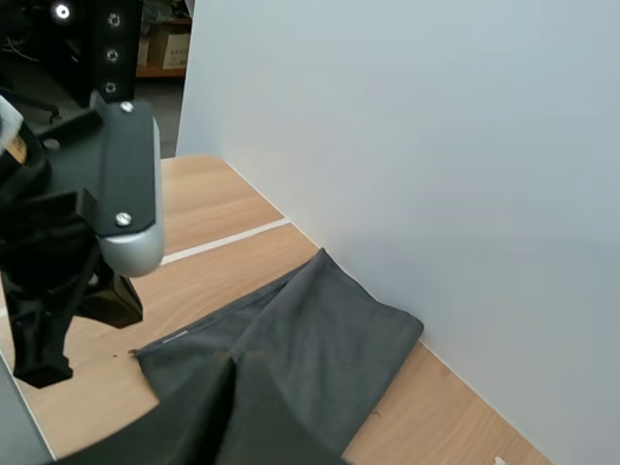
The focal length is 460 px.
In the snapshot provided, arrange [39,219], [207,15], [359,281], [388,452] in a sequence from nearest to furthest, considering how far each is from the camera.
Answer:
[39,219] < [388,452] < [359,281] < [207,15]

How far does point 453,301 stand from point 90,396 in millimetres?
432

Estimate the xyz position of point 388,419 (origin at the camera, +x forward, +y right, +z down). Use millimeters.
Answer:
(520, 90, 214)

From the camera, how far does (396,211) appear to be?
612 millimetres

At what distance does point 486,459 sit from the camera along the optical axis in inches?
20.55

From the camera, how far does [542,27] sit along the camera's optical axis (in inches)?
17.32

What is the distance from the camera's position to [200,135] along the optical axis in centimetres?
88.1

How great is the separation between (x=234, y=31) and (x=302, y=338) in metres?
0.497

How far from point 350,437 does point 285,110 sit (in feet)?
1.539

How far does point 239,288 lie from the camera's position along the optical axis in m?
0.597

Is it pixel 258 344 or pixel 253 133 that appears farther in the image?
pixel 253 133

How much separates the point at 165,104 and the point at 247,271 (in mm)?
2075

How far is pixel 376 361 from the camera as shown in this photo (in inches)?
22.19

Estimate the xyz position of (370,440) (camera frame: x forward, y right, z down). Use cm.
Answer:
(49.0, 6.6, 22.6)

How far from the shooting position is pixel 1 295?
47.0 cm

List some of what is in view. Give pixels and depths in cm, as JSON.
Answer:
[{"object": "towel", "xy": [317, 331], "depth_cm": 57.0}]

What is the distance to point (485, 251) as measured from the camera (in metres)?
0.541
